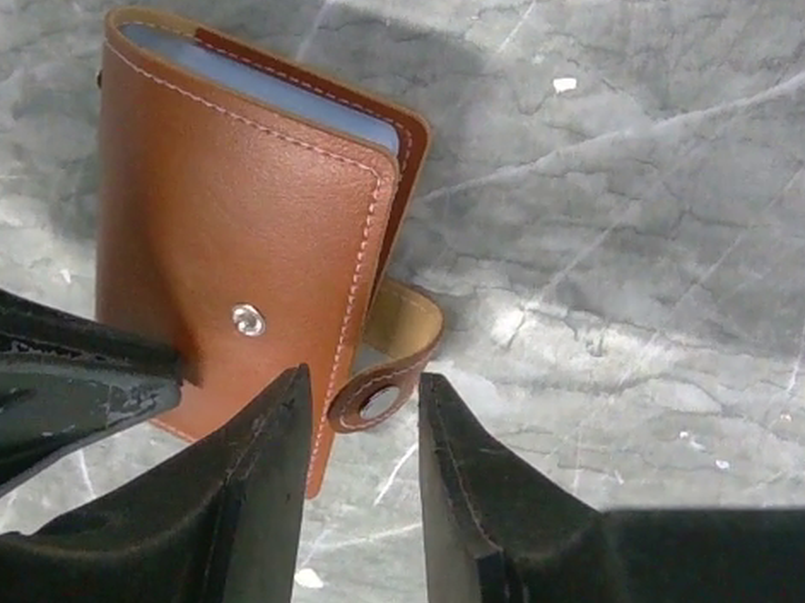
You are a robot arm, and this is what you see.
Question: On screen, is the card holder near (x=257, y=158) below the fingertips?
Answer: no

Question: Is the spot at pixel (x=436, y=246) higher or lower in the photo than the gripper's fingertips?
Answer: higher

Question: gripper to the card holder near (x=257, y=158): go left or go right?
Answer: left

